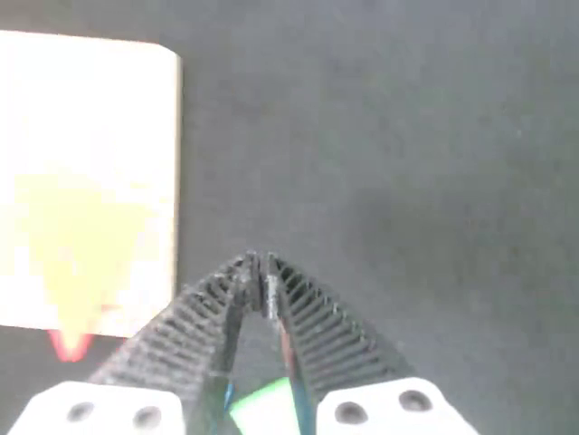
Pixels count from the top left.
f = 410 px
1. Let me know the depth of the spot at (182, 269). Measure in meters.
0.182 m
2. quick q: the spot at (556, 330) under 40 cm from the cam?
yep
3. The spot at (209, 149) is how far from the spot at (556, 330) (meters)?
0.178 m
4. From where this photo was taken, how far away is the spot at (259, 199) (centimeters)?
18.0 cm
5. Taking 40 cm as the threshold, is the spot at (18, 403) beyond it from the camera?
nope
